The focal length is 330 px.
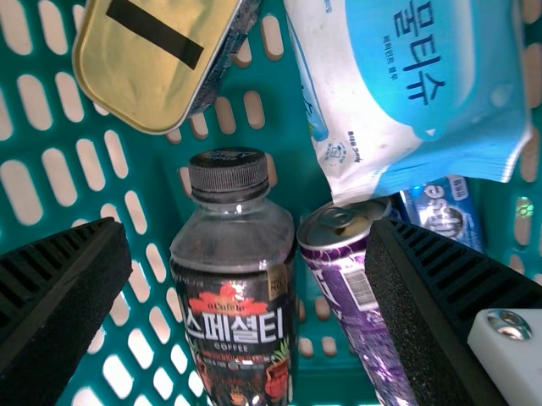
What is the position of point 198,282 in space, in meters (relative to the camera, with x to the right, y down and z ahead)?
(-0.035, 0.041, 0.161)

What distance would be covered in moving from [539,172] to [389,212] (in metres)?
0.065

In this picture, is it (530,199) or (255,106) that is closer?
(530,199)

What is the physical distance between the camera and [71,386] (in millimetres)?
143

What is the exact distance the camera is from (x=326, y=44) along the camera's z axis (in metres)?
0.135

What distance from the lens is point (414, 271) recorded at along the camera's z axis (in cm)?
8.8

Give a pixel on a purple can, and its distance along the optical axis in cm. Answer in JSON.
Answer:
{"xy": [359, 300], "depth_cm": 16.6}

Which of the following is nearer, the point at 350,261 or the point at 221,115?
the point at 350,261

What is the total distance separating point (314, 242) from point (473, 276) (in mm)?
93

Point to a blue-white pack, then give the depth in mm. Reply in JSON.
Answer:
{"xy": [406, 93], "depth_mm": 133}

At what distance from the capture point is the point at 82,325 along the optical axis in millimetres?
87

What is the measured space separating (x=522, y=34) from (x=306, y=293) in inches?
7.30

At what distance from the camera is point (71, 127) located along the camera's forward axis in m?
0.153

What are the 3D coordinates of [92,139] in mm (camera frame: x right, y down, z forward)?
(-89, -29, 164)

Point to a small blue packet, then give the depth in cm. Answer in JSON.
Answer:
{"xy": [445, 211], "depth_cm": 17.6}

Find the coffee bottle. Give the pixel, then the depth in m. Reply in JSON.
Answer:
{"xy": [233, 317], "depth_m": 0.165}

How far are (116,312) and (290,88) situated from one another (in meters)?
0.151

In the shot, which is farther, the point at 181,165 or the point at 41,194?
the point at 181,165

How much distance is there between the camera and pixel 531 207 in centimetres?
15.2

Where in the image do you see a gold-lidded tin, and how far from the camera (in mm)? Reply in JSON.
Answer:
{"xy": [148, 59], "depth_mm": 142}

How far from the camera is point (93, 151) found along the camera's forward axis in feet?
0.538

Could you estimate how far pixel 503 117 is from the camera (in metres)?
0.135
